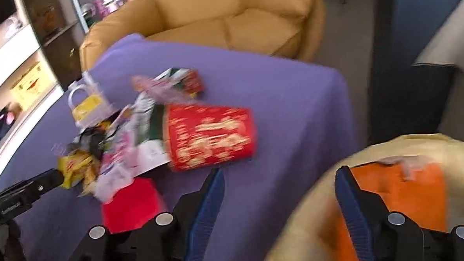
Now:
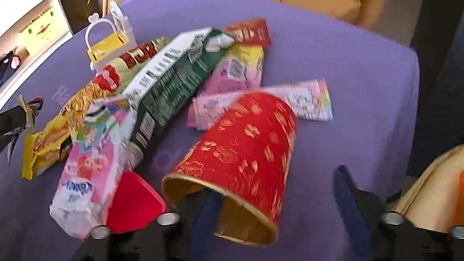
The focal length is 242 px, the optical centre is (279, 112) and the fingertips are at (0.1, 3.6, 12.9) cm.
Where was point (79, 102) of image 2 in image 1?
[69, 154]
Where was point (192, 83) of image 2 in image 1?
[148, 131]
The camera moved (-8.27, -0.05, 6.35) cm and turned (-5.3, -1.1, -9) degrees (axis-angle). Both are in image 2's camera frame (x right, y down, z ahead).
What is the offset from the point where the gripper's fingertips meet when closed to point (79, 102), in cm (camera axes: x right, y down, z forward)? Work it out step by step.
Match in image 1: (69, 154)
Lens distortion: too large to triangulate
Estimated depth ≈ 16.3 cm
Right of the camera ≈ -18.1 cm
Down from the camera ≈ -0.9 cm
From the fingertips = (right, down, depth) - fingertips = (-18.1, -0.9, 16.3) - (0.1, 3.6, 12.9) = (-18.2, -4.5, 3.4) cm
Would closing now pinch that exact spot? no
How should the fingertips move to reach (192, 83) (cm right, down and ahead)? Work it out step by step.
Match in image 1: (148, 131)
Lens distortion: too large to triangulate
Estimated depth ≈ 21.0 cm
Right of the camera ≈ -7.9 cm
Down from the camera ≈ -2.6 cm
From the fingertips = (right, down, depth) - fingertips = (-7.9, -2.6, 21.0) - (0.1, 3.6, 12.9) = (-8.0, -6.2, 8.1) cm
Would closing now pinch that exact spot? no
